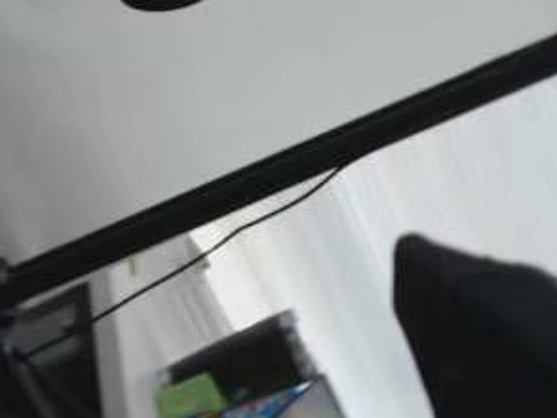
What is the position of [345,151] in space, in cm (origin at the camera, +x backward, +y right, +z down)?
(-78.8, 4.3, -3.8)

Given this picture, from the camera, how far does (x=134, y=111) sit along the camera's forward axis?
2.831 feet

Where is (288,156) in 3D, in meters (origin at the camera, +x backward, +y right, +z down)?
(-0.791, 0.006, -0.034)

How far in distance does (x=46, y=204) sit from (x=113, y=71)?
0.360 feet

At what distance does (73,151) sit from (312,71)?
18.3 centimetres

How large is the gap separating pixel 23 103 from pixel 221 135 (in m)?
0.145

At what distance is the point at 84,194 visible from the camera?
0.877 meters

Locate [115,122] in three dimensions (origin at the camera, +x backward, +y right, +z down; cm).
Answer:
(-86.3, -11.7, -6.2)

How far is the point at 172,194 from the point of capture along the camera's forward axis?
897 millimetres

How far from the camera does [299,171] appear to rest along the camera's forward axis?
2.593 ft

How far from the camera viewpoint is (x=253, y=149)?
0.898 meters

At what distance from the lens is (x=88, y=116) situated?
2.809 ft

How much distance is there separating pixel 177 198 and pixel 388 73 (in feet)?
0.674

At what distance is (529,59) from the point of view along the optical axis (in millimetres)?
777

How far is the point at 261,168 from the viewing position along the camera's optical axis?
0.792 metres

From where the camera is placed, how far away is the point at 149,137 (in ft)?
2.867
